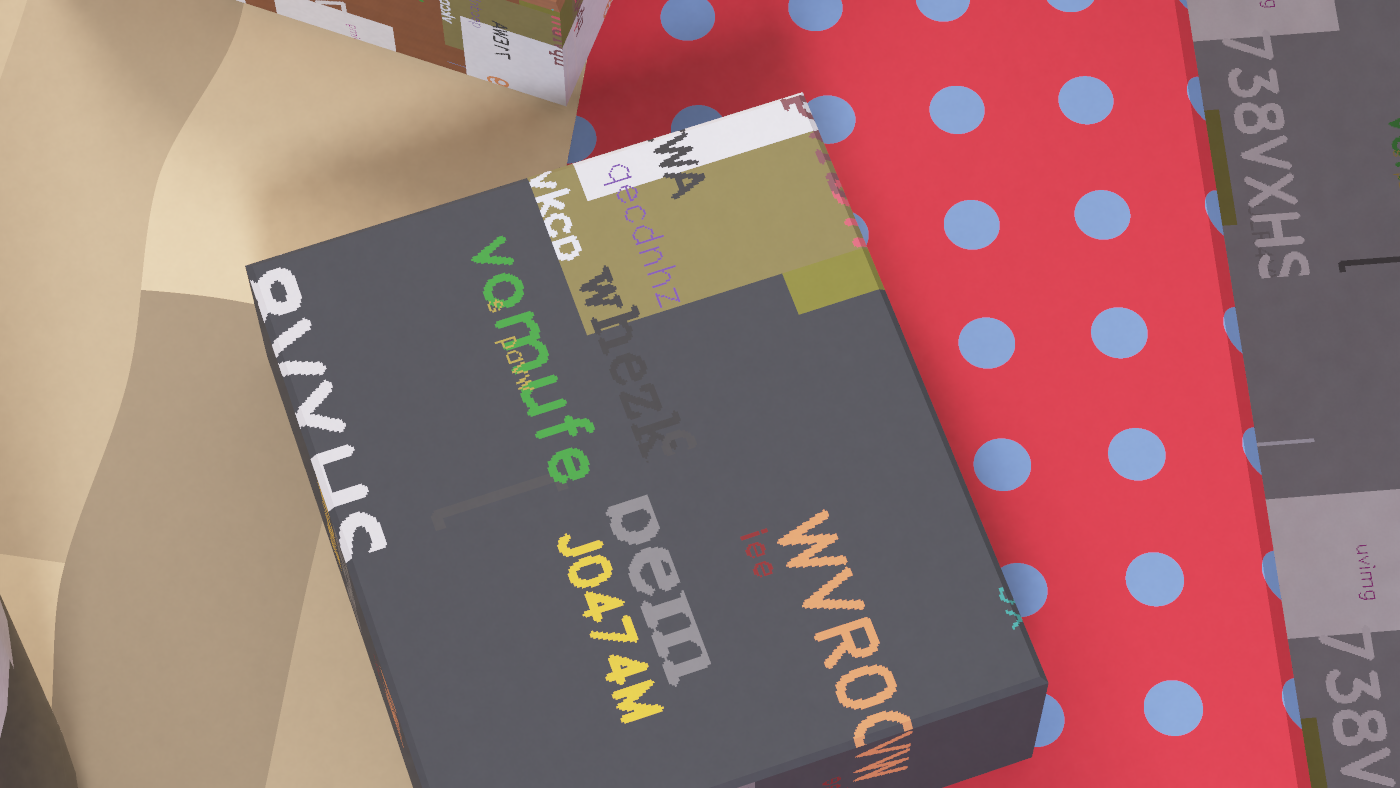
How much is the distance from pixel [745, 486] to the box at pixel [648, 482]? No need to be exact.
Answer:
Around 1 cm
Depth reading at the box at pixel [648, 482]? No need to be exact.
Answer:
Around 45 cm
Compare the depth of pixel [384, 106] and pixel [575, 770]. Which is farther?
Answer:
Pixel [384, 106]
How long would a straight line from pixel [361, 601] to pixel [575, 770] be? No need to be exact.
Answer:
Around 3 cm
Need depth of pixel [1078, 616] from the camera. No need to be exact.
Answer:
Around 47 cm
Give me the depth of pixel [10, 39]. No need to be exact.
Answer:
Around 51 cm
Guess how far pixel [745, 486] is from the lens. No need to be exact.
Answer:
Around 45 cm
